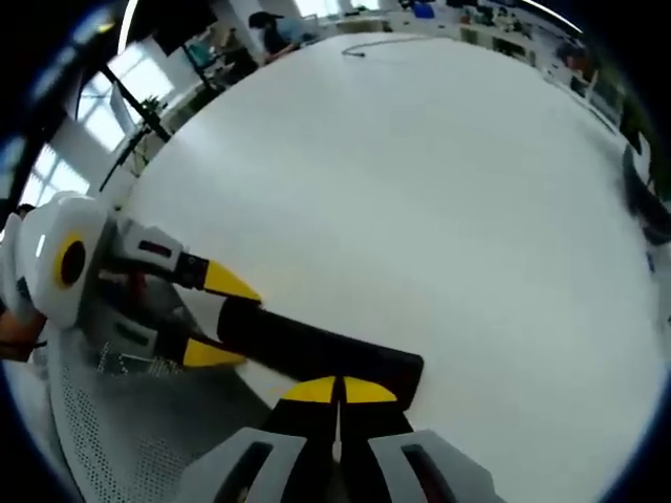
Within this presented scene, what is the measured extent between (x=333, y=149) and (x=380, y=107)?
110 mm

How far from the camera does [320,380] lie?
0.093 m

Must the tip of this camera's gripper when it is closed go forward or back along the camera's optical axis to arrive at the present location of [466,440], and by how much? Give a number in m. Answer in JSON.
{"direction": "back", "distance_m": 0.027}

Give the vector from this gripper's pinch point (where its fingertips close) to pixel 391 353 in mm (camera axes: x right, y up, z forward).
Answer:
(22, 6, -2)

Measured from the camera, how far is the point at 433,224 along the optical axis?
16.3cm

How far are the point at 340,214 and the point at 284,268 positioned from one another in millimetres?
66

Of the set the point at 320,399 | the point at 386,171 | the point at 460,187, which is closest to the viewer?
the point at 320,399

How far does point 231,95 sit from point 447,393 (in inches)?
32.35

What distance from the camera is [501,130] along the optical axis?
0.182m

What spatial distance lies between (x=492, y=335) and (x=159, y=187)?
0.575m

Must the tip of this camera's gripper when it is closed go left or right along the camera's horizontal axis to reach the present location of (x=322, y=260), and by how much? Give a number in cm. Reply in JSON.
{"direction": "left", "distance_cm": 2.3}

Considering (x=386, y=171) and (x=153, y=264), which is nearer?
(x=153, y=264)

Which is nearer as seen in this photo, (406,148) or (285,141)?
(406,148)

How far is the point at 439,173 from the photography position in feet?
0.586

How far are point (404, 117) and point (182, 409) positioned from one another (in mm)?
383

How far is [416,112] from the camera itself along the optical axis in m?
0.221

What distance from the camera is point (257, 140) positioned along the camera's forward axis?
27.5 cm

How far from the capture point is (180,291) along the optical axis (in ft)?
0.637

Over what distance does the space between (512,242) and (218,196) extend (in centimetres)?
32.3

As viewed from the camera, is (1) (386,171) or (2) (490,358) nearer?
(2) (490,358)

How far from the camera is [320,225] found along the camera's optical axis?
18.8 cm

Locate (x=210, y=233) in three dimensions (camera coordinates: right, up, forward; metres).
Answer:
(-0.146, 0.044, 0.223)

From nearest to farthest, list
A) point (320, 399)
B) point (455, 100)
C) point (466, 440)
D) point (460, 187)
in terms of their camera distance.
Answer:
point (320, 399), point (466, 440), point (460, 187), point (455, 100)

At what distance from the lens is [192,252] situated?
0.725 feet

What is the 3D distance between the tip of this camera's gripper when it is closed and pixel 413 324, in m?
0.047

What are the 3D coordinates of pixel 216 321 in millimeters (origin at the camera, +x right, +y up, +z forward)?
(-108, -44, 175)

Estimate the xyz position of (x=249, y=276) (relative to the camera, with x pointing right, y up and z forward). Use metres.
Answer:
(-0.078, -0.004, 0.187)
